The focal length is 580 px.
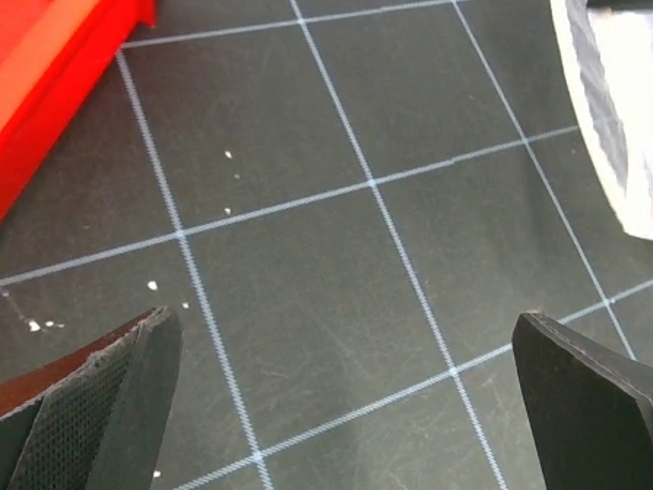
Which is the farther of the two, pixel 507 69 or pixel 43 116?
pixel 507 69

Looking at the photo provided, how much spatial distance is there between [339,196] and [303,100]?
60 mm

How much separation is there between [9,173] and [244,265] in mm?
105

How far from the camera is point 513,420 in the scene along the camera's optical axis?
28.3 cm

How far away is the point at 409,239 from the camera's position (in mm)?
305

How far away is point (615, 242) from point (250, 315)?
225 mm

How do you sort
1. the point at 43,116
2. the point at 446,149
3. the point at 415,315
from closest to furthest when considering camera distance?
the point at 43,116
the point at 415,315
the point at 446,149

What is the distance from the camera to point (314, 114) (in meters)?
0.319

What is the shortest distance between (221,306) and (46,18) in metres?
0.134

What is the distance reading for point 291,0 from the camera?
343mm

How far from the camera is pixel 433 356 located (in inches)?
11.23

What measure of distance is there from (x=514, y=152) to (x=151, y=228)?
0.702 feet

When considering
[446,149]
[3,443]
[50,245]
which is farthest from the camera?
[446,149]

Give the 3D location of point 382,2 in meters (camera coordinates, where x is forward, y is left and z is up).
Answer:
(0.360, -0.035, 0.152)

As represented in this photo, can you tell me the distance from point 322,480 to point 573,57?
0.260m

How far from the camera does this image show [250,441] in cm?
25.1

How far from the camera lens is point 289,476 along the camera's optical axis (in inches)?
9.84

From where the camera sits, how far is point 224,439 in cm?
24.9

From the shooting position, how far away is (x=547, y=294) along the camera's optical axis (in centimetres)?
31.4

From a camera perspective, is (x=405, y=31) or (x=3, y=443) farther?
(x=405, y=31)

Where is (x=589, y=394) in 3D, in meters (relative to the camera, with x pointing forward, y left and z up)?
(0.101, -0.048, -0.027)

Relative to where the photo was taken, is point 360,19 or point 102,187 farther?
point 360,19

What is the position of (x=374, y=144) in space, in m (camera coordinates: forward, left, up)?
(0.321, -0.027, 0.056)
